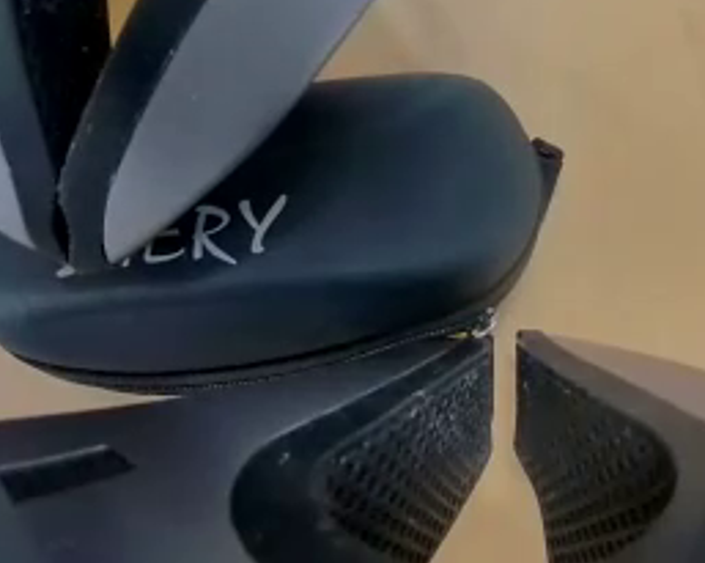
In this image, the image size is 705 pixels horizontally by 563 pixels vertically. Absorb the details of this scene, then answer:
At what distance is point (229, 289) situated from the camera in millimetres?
83

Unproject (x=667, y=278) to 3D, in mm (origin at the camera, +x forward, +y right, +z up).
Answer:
(122, 108, -6)

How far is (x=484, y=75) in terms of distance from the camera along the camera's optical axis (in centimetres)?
13.7

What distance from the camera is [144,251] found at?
82 mm

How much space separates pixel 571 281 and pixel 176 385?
0.12 metres

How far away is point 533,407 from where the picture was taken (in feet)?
0.34

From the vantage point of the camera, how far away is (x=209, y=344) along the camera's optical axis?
0.09 metres

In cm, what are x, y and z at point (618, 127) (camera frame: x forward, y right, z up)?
(12.9, 10.0, 5.5)

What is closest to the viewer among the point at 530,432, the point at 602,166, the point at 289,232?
the point at 289,232

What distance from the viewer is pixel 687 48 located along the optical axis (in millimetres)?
128

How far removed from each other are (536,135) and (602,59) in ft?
0.17

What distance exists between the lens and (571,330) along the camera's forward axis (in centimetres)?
12.4

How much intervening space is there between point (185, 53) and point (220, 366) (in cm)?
6.8

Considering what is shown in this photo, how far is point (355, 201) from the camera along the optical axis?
3.24 inches

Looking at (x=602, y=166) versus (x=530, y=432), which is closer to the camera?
(x=530, y=432)

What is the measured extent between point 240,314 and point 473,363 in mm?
60

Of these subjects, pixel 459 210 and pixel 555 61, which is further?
pixel 555 61
